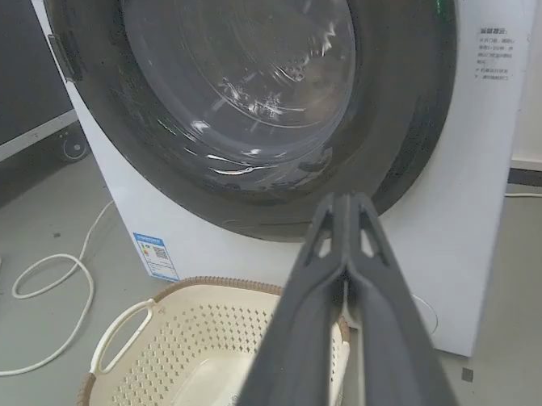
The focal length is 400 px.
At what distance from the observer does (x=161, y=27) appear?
51.2 cm

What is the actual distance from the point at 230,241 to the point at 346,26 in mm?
383

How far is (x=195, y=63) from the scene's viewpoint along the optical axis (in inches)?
20.92

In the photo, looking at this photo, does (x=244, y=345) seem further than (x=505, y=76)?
Yes

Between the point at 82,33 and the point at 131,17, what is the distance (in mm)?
62

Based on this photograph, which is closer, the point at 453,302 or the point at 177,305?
the point at 453,302

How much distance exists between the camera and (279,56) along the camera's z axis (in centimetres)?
46.3

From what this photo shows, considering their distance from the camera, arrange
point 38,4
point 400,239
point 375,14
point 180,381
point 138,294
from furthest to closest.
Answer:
point 138,294 → point 180,381 → point 38,4 → point 400,239 → point 375,14

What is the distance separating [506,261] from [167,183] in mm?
637

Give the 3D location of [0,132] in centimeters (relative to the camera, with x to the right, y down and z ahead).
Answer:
(-71.8, -19.0, 115.8)

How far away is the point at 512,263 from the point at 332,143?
531 mm

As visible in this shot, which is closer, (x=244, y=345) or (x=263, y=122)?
(x=263, y=122)

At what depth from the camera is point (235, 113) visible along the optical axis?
550mm

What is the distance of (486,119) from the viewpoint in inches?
13.85

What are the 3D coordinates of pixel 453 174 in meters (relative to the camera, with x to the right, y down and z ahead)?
(0.196, -0.030, 0.402)

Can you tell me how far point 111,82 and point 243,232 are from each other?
25.9 cm

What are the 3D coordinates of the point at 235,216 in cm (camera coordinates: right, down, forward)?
(-4.6, 1.8, 54.2)

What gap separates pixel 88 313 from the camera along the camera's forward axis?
82.9cm

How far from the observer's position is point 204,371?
0.665 metres

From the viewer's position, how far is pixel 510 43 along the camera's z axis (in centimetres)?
30.6

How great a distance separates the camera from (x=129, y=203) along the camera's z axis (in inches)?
28.31

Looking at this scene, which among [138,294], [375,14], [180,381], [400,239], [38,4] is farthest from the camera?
[138,294]
